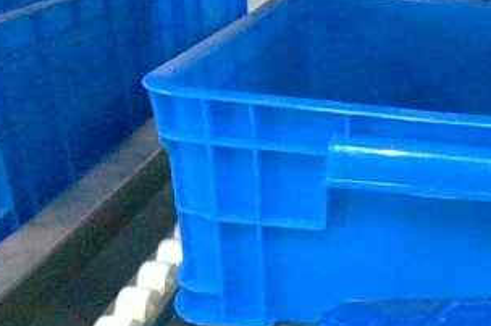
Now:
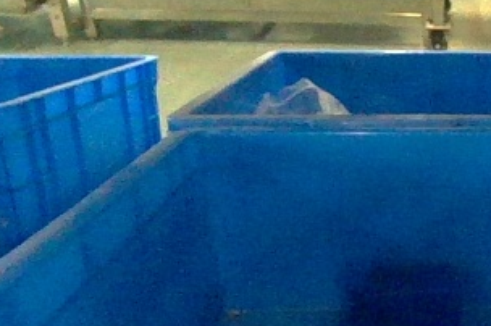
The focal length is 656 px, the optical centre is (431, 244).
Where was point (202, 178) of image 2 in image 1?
[304, 21]
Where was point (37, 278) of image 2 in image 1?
[240, 40]
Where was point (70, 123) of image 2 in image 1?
out of view
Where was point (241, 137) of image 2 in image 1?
out of view
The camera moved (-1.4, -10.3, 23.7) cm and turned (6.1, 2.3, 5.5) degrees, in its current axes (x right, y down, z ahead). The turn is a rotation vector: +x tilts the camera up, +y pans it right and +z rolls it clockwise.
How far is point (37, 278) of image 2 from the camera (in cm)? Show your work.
In image 1: (240, 40)
Lens distortion: small
With the camera's turn undone = (240, 40) rotated by (-6.1, -2.3, -5.5) degrees = (201, 132)
Disparity in x = 201 − 37 = 164 px
Pixels from centre = 201 − 431 = -230 px
Depth = (focal length × move right − pixels from centre × move ahead) / disparity = (656 × (-1.4) − (-230) × 23.7) / 164 = (-918.4 − (-5451)) / 164 = 4532.6 / 164 = 27.6 cm
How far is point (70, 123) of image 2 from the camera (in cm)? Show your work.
In image 1: out of view, so can't triangulate
Estimated depth ≈ 68.4 cm
